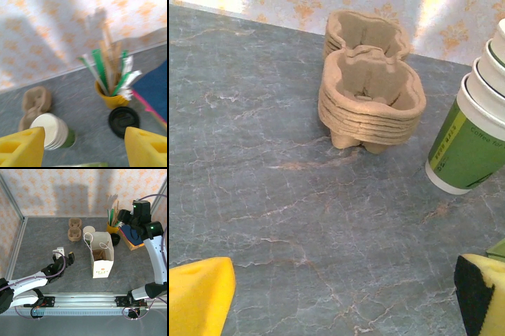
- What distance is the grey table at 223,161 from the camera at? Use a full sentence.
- Along the camera's viewing axis, the grey table at 223,161 is 0.276 m out.
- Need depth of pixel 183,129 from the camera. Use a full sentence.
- The depth of pixel 183,129 is 0.292 m.
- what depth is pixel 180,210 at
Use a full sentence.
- The depth of pixel 180,210 is 0.235 m.
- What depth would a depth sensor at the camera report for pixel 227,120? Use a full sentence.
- The distance between the lens and pixel 227,120 is 0.313 m.
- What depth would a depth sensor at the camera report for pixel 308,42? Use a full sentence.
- The range from the camera to pixel 308,42 is 0.464 m.
